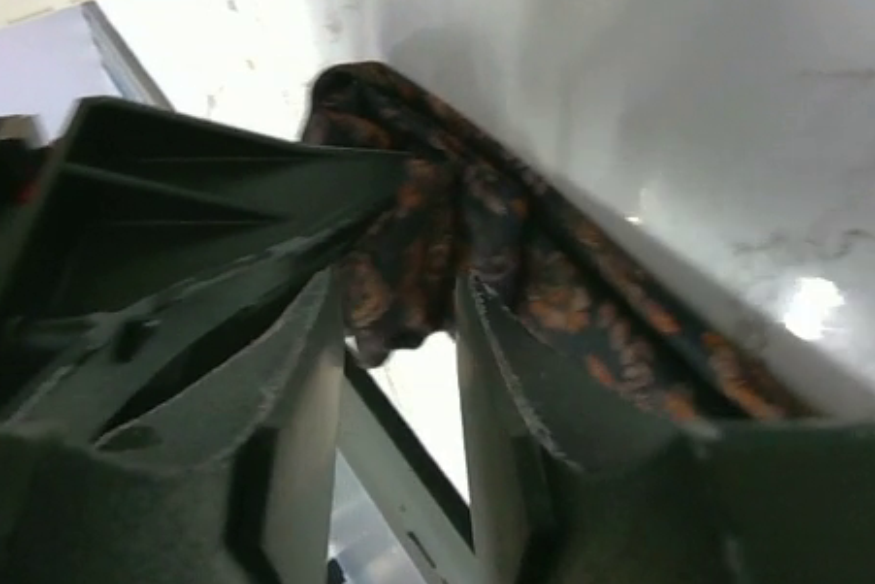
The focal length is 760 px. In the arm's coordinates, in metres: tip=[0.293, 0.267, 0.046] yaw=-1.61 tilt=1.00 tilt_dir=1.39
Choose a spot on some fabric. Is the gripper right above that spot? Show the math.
Fabric: at (472, 210)
Spot straight below the gripper: (510, 230)
Offset right in the image ≈ -0.011 m
Offset up in the image ≈ -0.002 m
Image right, in the arm's axes = (cos(yaw), sin(yaw)) = (cos(-1.61), sin(-1.61)) = (-0.039, -0.999)
Image up, in the arm's axes = (-sin(yaw), cos(yaw)) = (0.999, -0.039)
Move = offset right · image right + offset up · image up = -0.011 · (-0.039, -0.999) + (-0.002) · (0.999, -0.039) = (-0.002, 0.011) m
New position = tip + move = (0.293, 0.267) + (-0.002, 0.011) = (0.291, 0.278) m
Distance to move = √((-0.002)² + 0.011²) = 0.011 m
Lined up (within 0.02 m)? 0.011 < 0.02, so yes
